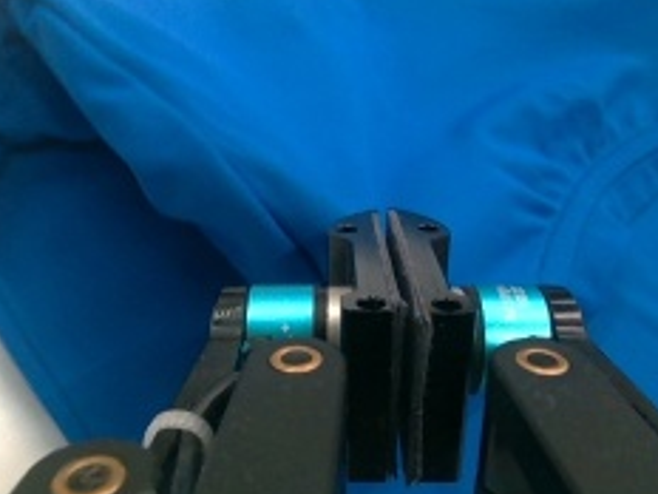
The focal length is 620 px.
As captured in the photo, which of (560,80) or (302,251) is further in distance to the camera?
(560,80)

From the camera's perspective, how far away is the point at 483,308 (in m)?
0.09

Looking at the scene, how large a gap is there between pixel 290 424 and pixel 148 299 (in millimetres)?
86

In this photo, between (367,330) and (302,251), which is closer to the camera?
(367,330)

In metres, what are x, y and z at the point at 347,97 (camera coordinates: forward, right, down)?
(0.180, 0.005, -0.043)

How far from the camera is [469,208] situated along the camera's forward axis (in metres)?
0.18

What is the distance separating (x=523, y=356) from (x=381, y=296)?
21mm

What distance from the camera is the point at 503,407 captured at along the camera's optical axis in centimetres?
7.2

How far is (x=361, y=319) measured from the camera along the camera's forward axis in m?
0.08

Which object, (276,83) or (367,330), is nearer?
(367,330)

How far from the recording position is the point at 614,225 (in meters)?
0.21

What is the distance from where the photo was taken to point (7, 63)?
5.09 inches

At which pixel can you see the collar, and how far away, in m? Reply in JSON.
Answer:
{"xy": [656, 160], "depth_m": 0.231}

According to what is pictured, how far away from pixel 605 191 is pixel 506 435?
16.3 cm

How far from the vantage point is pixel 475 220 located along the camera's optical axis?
0.18 meters

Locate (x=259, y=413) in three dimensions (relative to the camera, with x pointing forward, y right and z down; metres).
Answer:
(0.064, -0.007, 0.017)

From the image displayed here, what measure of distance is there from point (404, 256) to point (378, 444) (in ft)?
0.09

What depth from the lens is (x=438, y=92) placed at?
20.6 centimetres
